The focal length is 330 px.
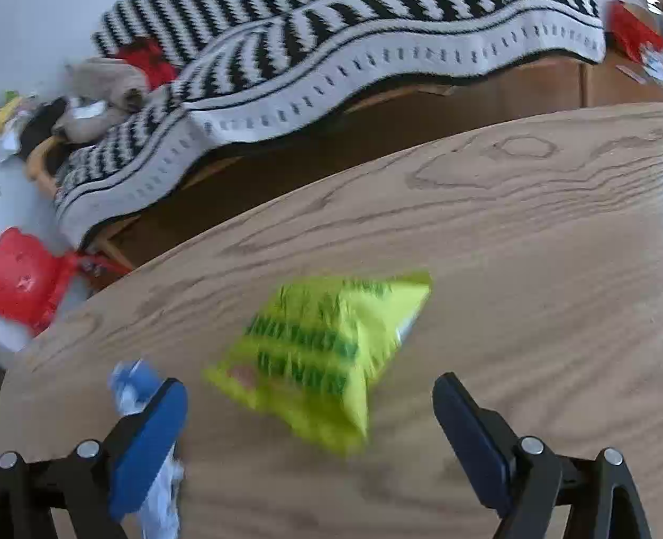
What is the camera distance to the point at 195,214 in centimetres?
88.7

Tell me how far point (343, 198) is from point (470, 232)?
0.311 feet

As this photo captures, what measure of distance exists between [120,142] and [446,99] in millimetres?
955

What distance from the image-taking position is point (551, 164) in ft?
0.588

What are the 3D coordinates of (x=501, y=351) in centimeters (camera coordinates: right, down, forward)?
(8.0, 3.7, 13.3)

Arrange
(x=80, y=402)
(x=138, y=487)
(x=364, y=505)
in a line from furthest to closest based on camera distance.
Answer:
(x=80, y=402) > (x=364, y=505) > (x=138, y=487)

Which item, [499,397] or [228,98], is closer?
[499,397]

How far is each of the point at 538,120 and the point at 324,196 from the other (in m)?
0.191

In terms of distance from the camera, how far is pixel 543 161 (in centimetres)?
18.2

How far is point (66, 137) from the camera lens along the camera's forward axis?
29.47 inches

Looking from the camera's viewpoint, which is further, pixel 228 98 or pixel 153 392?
pixel 228 98

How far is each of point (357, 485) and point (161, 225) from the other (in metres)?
0.980

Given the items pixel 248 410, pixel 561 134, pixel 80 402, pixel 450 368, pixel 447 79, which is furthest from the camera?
pixel 447 79

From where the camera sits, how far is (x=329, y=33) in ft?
1.709

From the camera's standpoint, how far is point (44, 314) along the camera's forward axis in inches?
28.33

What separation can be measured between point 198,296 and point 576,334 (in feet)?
0.802

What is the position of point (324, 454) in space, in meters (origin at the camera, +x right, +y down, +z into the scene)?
(-0.002, 0.087, 0.135)

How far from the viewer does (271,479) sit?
13.5 centimetres

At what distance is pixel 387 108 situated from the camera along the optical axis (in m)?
0.832

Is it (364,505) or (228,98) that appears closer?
(364,505)

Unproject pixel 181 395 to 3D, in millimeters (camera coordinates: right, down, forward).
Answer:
(-54, 45, 101)

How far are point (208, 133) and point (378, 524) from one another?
70.4cm

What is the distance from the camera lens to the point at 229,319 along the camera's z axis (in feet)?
0.670
